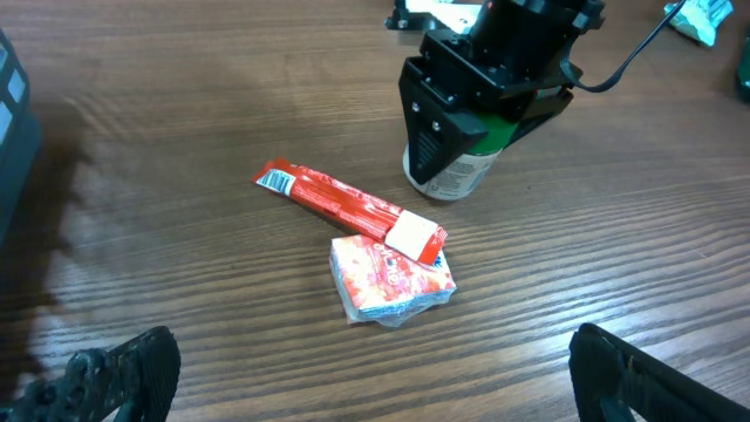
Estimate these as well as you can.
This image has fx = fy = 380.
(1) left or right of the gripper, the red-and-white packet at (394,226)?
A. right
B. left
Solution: A
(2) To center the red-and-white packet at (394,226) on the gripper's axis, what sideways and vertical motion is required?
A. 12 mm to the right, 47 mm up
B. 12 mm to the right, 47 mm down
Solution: B
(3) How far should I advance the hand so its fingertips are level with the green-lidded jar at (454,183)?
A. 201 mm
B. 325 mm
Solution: A
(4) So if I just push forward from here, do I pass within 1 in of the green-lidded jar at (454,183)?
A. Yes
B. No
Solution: B
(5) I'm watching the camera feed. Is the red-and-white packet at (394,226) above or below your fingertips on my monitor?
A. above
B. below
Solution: A
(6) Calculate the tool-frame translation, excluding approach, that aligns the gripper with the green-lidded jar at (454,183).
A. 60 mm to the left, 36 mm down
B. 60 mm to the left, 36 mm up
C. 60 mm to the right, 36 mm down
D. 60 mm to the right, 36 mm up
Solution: C
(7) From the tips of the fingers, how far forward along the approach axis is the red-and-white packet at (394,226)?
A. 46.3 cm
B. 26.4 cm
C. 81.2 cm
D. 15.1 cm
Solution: D
